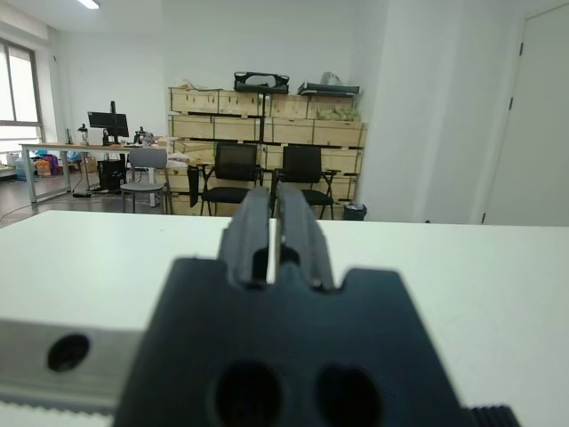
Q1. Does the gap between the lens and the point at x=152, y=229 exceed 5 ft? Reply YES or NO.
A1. NO

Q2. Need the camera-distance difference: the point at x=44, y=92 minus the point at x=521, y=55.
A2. 6.4 ft

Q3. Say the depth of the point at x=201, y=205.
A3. 8.7 ft

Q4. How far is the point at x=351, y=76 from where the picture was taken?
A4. 9.7 ft

